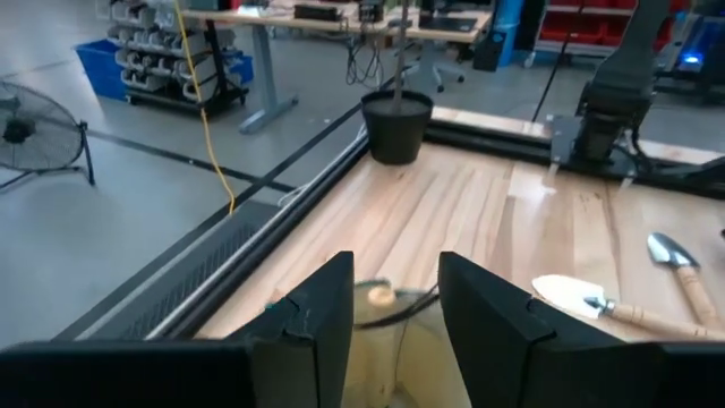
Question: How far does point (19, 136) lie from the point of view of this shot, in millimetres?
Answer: 1972 millimetres, roughly.

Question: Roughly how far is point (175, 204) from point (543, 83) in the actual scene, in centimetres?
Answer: approx 342.7 centimetres

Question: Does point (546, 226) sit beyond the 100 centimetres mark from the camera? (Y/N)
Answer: N

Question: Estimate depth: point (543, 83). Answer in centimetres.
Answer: Roughly 358.0 centimetres.

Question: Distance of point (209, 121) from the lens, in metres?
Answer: About 2.792 metres from the camera.

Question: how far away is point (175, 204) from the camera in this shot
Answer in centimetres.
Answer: Point (175, 204) sits about 195.2 centimetres away.

